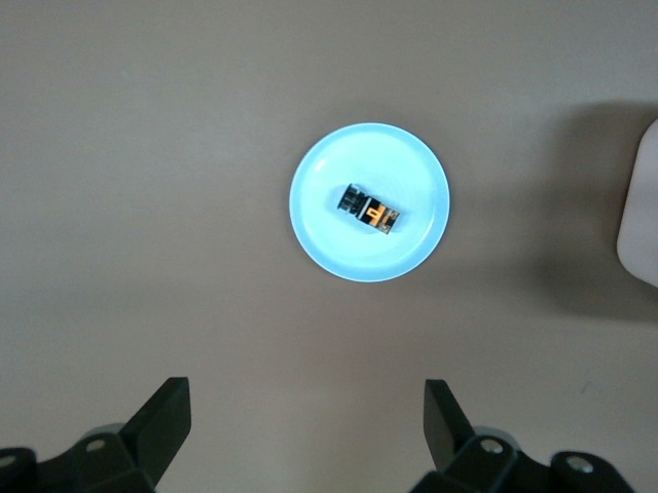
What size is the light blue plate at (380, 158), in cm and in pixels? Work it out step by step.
Real size ~ 18.6 cm
Opposite edges: (289, 202), (448, 202)
Size in the image = 448 - 289 = 159 px
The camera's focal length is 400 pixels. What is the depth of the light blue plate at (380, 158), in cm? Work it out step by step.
Distance from the camera = focal length * real size / size in the image = 400 * 18.6 / 159 = 46.8 cm
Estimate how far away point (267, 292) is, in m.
0.516
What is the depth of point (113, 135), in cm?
48.5
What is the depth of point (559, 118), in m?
0.451
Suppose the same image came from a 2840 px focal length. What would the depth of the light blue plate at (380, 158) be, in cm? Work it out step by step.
Distance from the camera = focal length * real size / size in the image = 2840 * 18.6 / 159 = 332.2 cm
